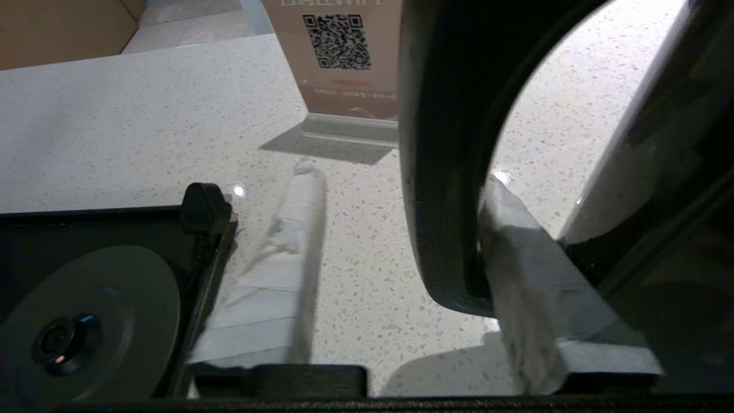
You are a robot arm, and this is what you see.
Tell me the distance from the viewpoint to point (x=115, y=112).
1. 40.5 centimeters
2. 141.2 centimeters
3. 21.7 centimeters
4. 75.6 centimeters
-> 1
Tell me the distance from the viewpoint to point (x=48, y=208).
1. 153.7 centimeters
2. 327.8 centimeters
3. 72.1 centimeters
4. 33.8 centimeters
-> 4
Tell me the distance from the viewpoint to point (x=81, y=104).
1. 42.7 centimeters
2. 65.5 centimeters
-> 1
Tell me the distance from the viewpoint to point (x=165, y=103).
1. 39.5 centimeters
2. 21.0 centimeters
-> 1
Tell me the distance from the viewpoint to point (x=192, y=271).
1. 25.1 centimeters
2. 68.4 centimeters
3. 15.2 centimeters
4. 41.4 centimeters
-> 1
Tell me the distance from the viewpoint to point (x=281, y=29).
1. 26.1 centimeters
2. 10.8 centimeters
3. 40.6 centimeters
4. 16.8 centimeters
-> 1
